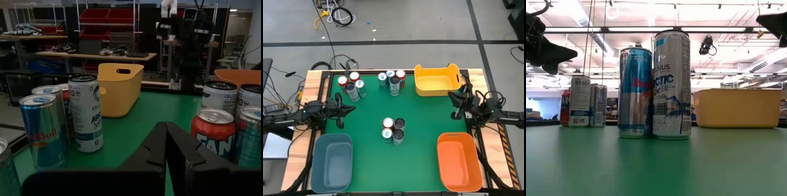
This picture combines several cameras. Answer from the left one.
The distance from the camera to the white can at 87,115 is 0.337 m.
The approach-axis offset between the TCP and the red can at 211,136 is 0.122 m.
The gap between the jaw tips and the blue-silver can at 43,133 is about 0.251 m.
Relative to my fingers, the white can at 87,115 is on my left.
